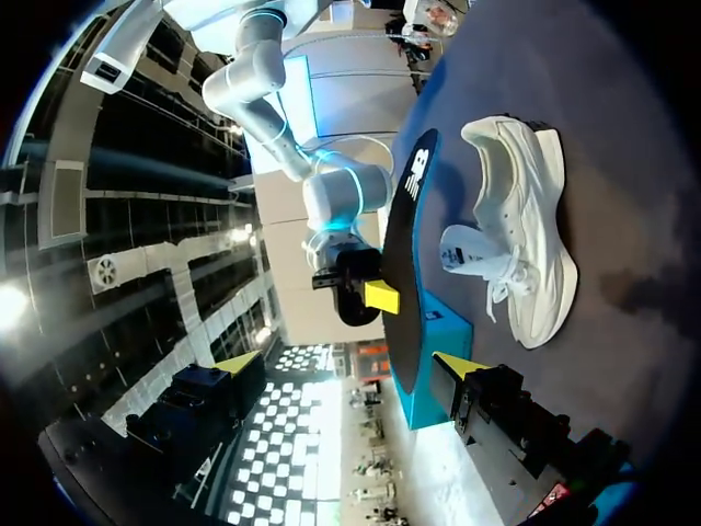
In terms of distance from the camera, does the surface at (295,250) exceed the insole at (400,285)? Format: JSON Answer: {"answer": true}
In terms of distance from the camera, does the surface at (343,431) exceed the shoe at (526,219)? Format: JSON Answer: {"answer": true}
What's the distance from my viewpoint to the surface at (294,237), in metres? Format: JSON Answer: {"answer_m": 2.307}
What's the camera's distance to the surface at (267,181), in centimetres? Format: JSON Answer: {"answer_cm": 206.2}
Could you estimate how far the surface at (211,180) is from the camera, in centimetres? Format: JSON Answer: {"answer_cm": 503.0}
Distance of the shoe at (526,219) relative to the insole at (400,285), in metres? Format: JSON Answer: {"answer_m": 0.149}
